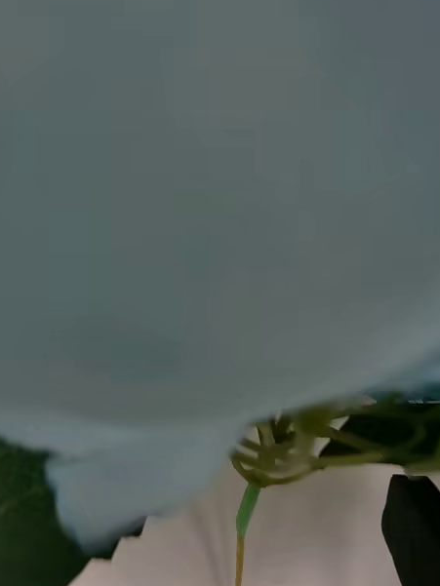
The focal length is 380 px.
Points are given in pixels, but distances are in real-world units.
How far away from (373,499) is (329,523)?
0.069 ft

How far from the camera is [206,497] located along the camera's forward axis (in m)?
0.149

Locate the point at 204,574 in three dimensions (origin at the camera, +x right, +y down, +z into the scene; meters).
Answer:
(-0.007, 0.126, 0.167)

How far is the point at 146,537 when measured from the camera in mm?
157

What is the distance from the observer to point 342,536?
161mm

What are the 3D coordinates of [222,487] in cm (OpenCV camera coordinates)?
(0.1, 7.6, 14.8)

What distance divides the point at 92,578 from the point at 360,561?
12.0cm

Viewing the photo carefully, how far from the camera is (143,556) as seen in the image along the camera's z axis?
16.1cm

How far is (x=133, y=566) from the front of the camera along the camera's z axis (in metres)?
0.164

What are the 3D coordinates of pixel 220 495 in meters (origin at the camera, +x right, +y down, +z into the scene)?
(0.000, 0.080, 0.150)

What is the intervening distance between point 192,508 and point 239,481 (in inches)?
0.91

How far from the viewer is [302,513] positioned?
0.154 m

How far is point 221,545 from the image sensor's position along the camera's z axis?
0.526 ft

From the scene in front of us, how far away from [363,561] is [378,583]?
1.9 centimetres

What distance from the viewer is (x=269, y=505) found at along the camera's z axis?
152mm

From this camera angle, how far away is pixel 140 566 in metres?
0.164
